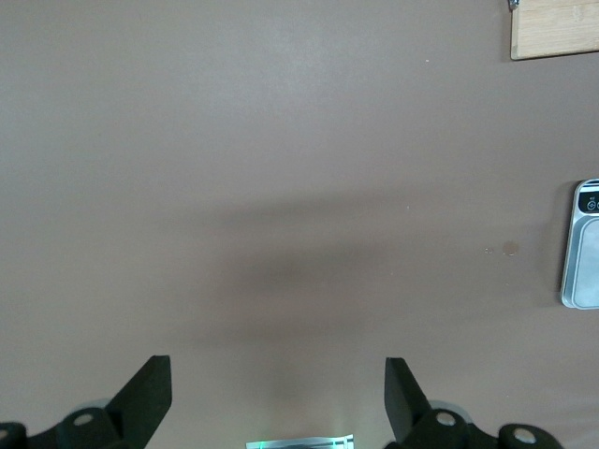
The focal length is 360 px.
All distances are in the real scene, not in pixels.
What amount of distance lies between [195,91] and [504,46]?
418 mm

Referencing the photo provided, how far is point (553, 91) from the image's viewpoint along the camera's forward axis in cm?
49.5

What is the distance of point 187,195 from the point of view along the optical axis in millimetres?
526

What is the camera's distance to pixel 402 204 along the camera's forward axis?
1.756ft

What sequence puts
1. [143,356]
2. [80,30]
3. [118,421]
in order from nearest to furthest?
[118,421] → [80,30] → [143,356]

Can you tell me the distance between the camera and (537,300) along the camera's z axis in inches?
22.88

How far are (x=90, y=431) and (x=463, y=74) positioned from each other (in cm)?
54.6

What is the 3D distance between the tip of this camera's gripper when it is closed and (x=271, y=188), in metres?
0.383

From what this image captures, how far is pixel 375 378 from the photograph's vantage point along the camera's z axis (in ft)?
2.023

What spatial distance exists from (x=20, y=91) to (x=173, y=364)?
45.9 centimetres

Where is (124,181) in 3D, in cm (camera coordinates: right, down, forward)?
(-25.6, -6.7, 51.9)

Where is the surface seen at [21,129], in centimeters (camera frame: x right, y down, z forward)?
(-38.8, -13.7, 49.8)

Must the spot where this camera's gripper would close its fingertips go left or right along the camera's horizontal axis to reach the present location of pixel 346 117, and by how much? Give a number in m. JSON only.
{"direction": "right", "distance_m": 0.072}

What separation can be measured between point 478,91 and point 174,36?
1.359ft

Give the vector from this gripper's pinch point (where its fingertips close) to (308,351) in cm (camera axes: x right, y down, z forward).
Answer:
(2.0, 14.1, 43.5)

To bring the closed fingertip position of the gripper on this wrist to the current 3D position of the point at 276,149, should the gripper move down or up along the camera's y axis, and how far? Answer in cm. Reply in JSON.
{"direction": "up", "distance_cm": 17.4}

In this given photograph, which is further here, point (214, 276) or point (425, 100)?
point (214, 276)

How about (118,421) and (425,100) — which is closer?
(118,421)

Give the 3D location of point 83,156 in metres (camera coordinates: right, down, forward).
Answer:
(-0.309, -0.102, 0.509)

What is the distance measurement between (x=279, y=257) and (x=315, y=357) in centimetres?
18.7

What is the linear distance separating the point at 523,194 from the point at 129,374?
69.1 cm

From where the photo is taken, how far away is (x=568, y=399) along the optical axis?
0.634 m

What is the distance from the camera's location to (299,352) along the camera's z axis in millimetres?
600

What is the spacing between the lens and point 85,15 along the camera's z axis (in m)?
0.461

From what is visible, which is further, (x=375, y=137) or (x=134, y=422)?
(x=375, y=137)

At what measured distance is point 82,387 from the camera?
61.3cm

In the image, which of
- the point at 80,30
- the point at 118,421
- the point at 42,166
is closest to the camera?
the point at 118,421
